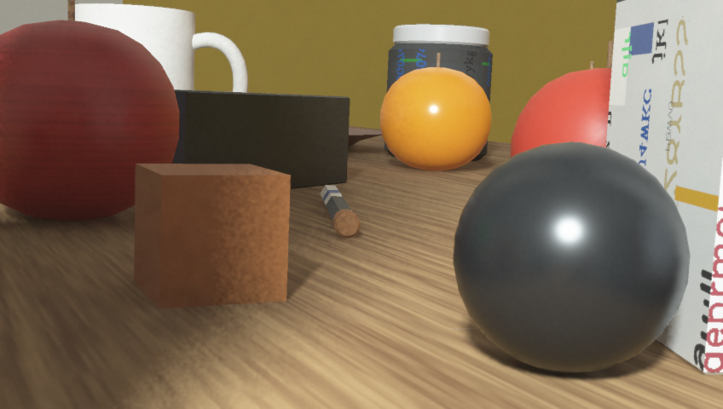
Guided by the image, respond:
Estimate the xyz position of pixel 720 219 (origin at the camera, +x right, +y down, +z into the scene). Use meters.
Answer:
(0.066, 0.003, 0.166)

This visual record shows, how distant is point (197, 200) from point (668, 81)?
106mm

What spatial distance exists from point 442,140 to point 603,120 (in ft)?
0.950

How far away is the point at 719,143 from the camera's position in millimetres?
166

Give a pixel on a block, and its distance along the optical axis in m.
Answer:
(211, 233), 0.206 m

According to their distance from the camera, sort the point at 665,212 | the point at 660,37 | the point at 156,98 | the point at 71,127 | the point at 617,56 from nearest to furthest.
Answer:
the point at 665,212 < the point at 660,37 < the point at 617,56 < the point at 71,127 < the point at 156,98

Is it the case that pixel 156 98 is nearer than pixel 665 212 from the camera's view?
No

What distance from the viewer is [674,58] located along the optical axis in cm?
18.6

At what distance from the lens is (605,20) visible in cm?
389.5

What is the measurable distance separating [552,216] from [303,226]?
0.198 meters

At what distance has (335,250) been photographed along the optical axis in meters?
0.288

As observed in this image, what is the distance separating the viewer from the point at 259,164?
0.442m

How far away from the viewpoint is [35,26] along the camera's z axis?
1.008ft

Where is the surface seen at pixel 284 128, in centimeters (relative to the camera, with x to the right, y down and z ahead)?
(-3.9, -3.9, 45.7)

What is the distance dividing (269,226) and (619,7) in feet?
0.330

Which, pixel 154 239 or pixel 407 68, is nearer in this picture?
pixel 154 239

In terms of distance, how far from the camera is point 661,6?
0.194 metres

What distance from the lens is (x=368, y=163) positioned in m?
0.674
